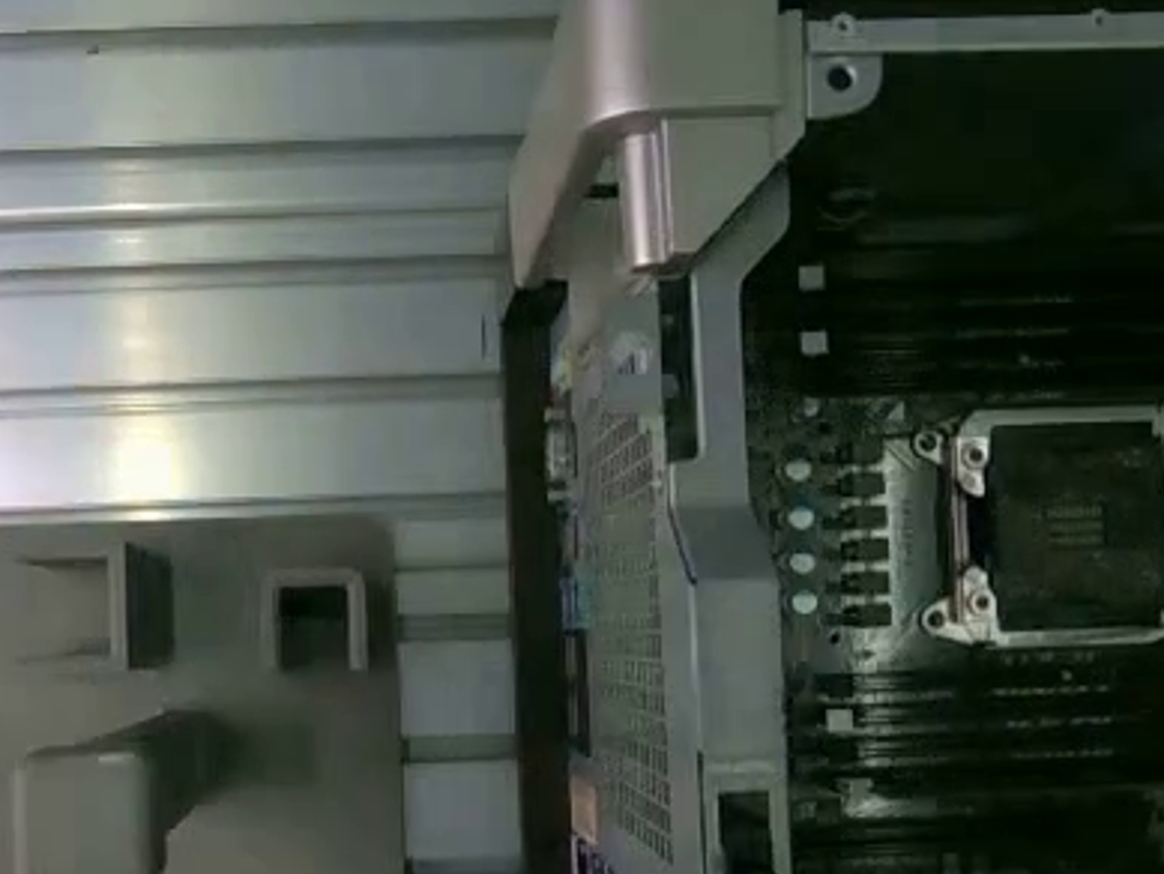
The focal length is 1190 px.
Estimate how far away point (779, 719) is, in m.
0.220
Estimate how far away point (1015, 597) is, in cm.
37.3
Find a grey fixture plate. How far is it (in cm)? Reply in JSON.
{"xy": [49, 833], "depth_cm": 24.0}
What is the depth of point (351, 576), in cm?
34.4
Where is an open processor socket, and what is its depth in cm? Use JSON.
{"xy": [1066, 522], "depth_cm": 37.4}
